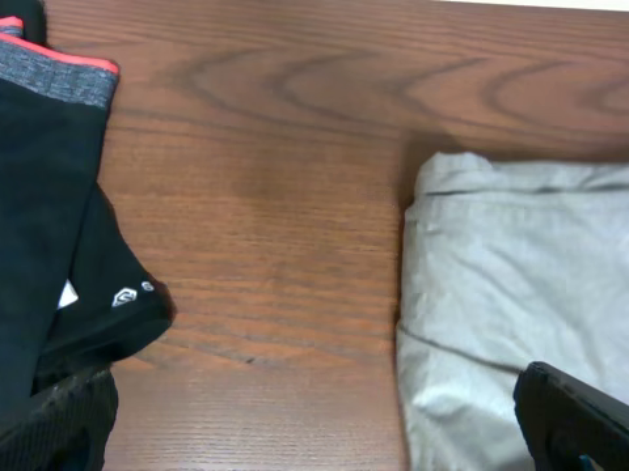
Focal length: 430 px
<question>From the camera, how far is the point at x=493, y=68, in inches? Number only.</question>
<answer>16.4</answer>
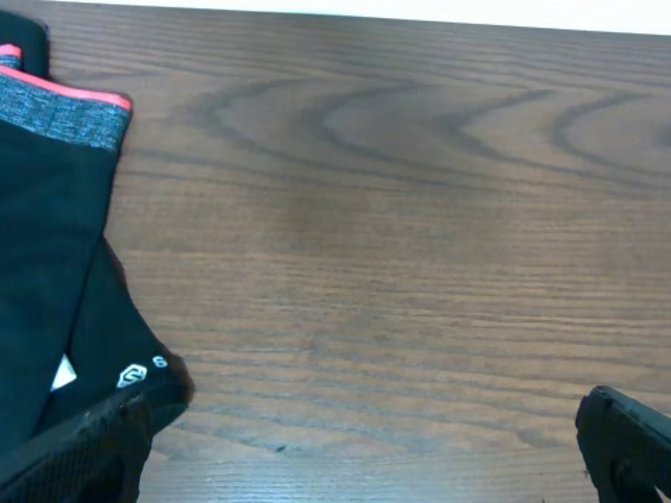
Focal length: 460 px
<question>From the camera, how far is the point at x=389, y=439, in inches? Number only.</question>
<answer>12.3</answer>
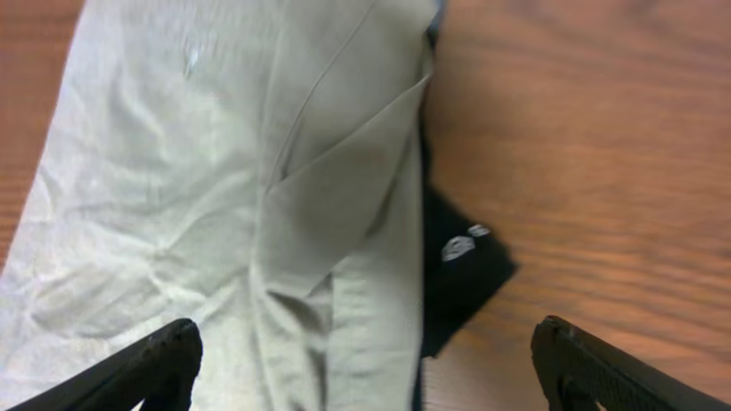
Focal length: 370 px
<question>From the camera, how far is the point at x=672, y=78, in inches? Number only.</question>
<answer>10.4</answer>
